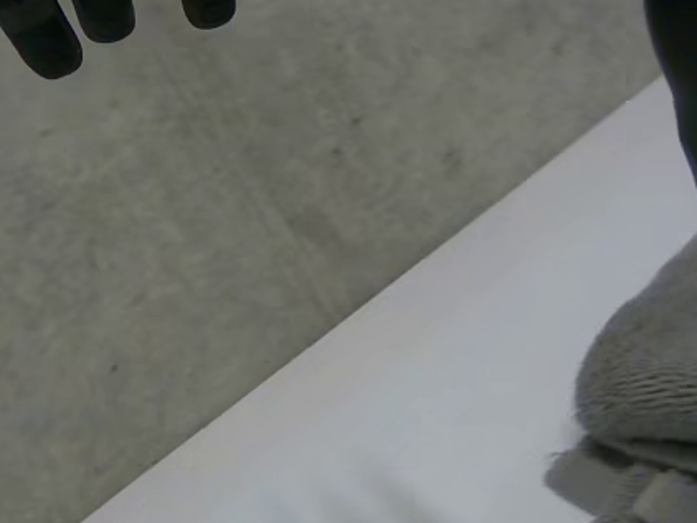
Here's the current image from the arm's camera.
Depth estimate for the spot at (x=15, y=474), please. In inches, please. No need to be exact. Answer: 23
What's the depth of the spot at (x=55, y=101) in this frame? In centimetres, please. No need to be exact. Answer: 58
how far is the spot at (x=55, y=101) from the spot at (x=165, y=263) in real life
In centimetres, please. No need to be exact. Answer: 18
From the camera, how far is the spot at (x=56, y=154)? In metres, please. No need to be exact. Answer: 0.58
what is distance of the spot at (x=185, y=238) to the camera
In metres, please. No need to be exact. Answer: 0.63
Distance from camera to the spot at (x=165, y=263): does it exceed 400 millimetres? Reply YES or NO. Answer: YES
